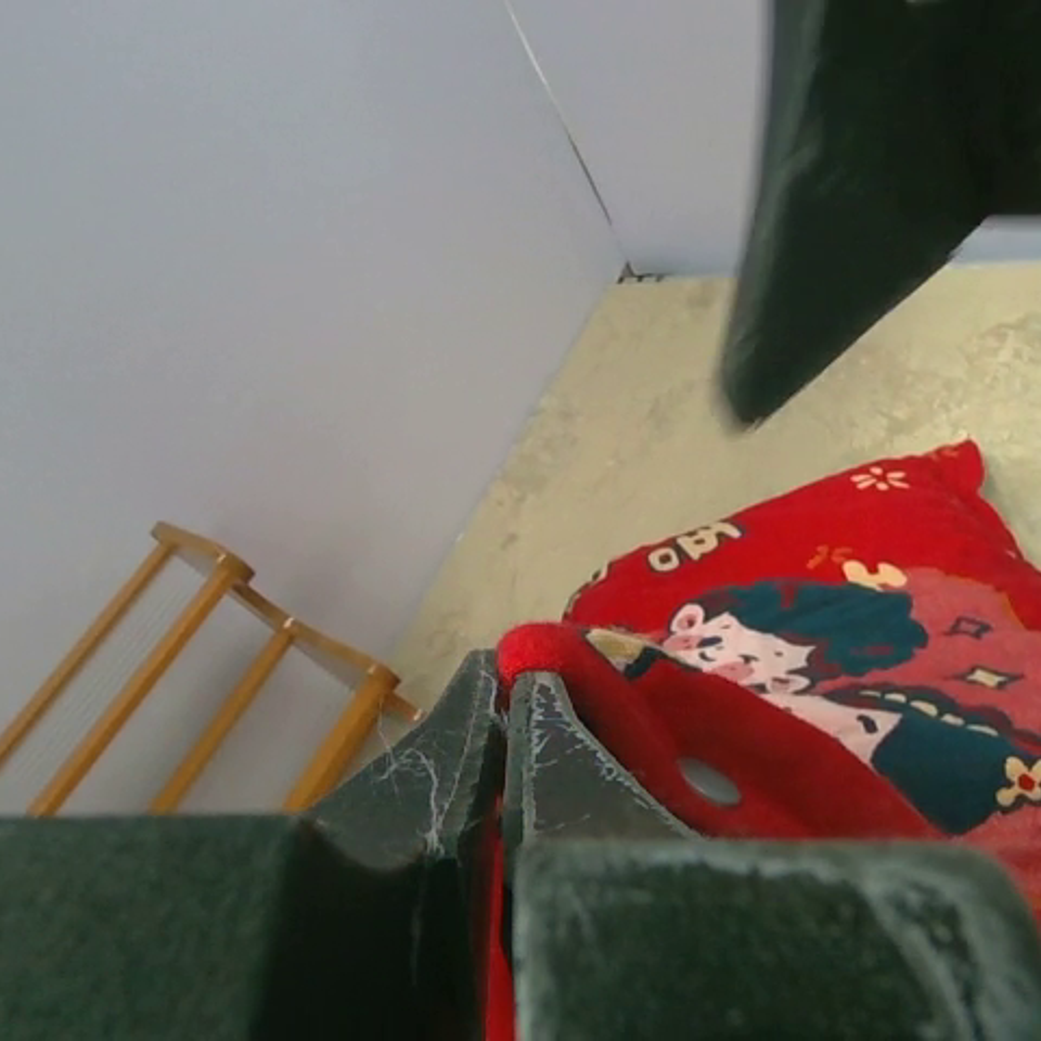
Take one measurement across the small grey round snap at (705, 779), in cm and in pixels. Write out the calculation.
Actual span: about 1.4 cm
Edges: (678, 761), (739, 802)
Span in the image = sqrt((739 - 678)^2 + (802 - 761)^2) = 73 px
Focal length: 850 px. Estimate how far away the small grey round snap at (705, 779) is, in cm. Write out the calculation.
Depth = focal length * actual span / span in the image = 850 * 1.4 / 73 = 16.3 cm
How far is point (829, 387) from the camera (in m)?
0.834
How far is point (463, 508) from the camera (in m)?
0.948
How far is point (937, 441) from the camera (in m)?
0.742
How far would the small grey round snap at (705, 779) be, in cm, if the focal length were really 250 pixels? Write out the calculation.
Depth = focal length * actual span / span in the image = 250 * 1.4 / 73 = 4.8 cm
